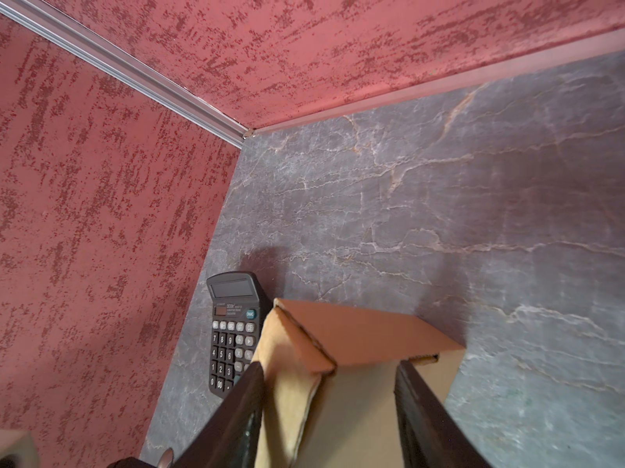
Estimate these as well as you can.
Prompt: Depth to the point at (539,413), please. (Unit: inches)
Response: About 5.6 in.

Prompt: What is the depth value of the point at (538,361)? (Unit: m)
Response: About 0.148 m.

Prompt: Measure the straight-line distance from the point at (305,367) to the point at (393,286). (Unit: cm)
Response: About 16.2 cm.

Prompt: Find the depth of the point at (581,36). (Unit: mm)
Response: About 177 mm.

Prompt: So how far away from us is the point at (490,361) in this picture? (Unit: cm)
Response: About 16.4 cm.

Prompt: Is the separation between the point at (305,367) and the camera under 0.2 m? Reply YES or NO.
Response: YES.

